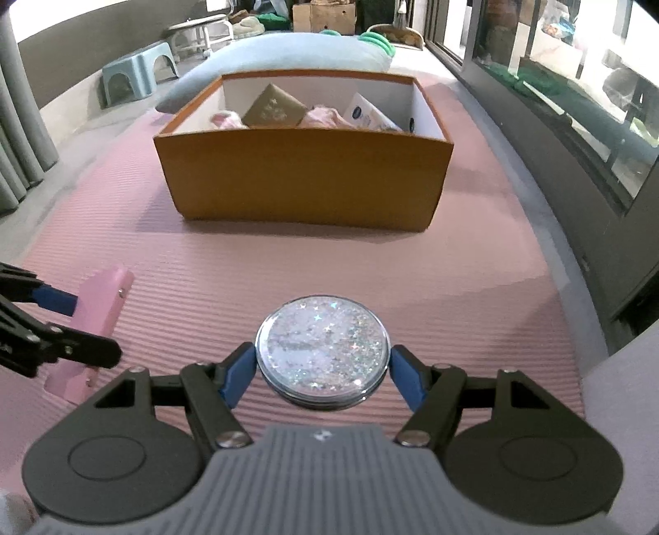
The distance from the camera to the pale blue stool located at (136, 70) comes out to 58.1 centimetres.
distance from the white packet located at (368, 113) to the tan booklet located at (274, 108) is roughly 14.4 centimetres
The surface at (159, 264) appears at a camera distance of 27.4 centimetres.
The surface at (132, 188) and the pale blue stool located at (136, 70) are 58.0 centimetres apart.
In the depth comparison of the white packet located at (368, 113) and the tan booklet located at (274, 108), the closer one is the tan booklet.
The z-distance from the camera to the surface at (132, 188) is 35.1 centimetres.
